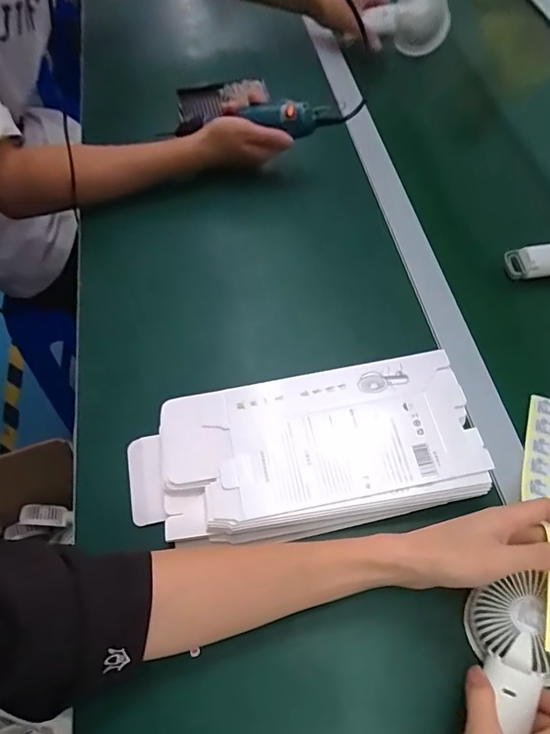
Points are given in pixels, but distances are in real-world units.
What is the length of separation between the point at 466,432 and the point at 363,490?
0.116m

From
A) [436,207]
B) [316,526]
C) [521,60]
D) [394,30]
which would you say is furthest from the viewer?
[521,60]

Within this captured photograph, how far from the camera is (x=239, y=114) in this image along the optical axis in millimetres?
694

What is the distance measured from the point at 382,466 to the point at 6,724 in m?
0.774

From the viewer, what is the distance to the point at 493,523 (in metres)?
0.320

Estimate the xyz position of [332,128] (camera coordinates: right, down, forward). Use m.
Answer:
(0.076, -0.282, 0.643)

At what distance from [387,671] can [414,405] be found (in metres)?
0.238

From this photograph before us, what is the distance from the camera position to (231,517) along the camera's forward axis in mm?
389

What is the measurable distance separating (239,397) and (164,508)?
127 millimetres

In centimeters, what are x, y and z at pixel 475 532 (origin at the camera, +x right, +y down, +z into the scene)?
(14.8, 12.3, 31.7)

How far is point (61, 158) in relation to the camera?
2.219ft

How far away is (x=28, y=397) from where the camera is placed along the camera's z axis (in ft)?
4.718

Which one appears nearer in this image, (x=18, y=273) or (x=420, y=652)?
(x=420, y=652)

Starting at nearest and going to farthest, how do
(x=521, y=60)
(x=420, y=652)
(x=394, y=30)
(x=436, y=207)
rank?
(x=420, y=652) → (x=436, y=207) → (x=394, y=30) → (x=521, y=60)

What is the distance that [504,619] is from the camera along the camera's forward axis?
1.024 feet

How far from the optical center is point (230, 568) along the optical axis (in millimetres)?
336

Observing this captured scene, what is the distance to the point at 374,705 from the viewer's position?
1.052ft

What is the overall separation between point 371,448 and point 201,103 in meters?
0.597

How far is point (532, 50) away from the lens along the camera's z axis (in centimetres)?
156.1

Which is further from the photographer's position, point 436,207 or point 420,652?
point 436,207

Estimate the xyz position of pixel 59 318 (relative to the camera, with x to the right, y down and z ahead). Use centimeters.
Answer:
(-41.8, -7.6, 98.4)

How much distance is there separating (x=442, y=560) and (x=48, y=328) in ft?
3.001

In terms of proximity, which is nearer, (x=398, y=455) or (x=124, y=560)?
(x=124, y=560)
